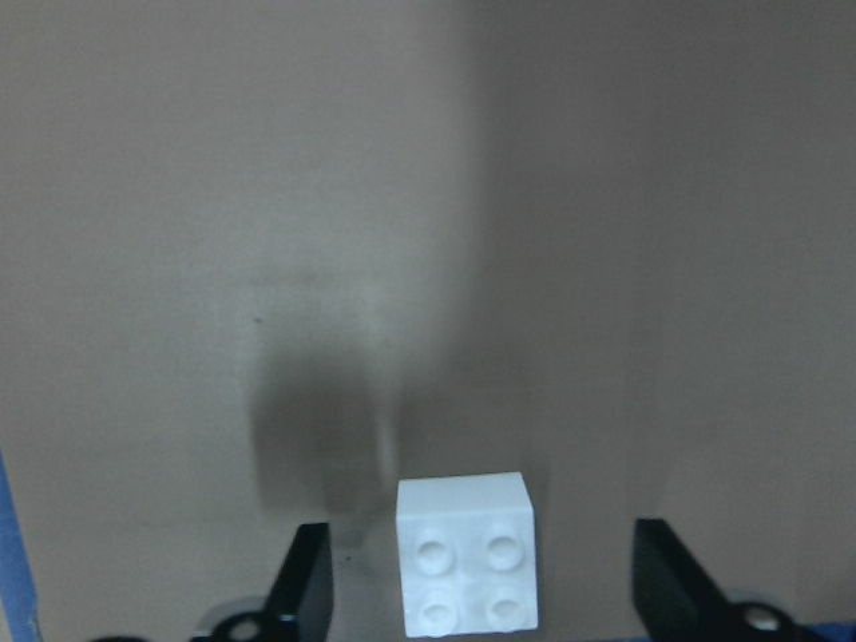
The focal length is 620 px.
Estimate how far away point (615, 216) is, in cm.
15.0
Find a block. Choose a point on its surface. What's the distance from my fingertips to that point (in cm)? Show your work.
Where the fingertips would meet: at (479, 545), depth ~ 16.0 cm
Block: at (464, 528), depth ~ 14.5 cm
Ahead = object depth - fingertip depth = 14.5 - 16.0 = -1.5 cm
Right of the fingertips ~ -0.5 cm
Down from the fingertips ~ -1.0 cm
Distance = sqrt(ahead**2 + right**2 + down**2) = sqrt((-1.5)**2 + (-0.5)**2 + (-1.0)**2) = 1.9 cm
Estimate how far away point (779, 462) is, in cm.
16.4
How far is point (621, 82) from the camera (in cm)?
14.4
